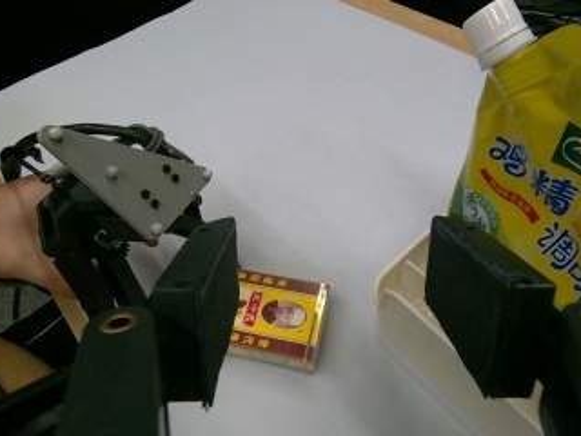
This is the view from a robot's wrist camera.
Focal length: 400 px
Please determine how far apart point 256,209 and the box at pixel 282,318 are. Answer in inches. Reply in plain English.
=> I'd say 4.8in.
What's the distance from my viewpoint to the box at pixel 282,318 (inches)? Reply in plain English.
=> The camera is 11.1in from the box at pixel 282,318.
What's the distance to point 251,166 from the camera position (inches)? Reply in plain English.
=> Approximately 15.9in.
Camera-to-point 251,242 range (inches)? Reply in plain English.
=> It's 13.8in away.
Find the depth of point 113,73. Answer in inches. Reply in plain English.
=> 20.7in from the camera.
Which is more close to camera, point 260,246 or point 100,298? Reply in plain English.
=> Closer: point 100,298
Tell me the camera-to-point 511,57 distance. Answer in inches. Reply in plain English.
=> Roughly 5.9in from the viewpoint.
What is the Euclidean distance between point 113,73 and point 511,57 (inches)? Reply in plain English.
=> ~20.1in
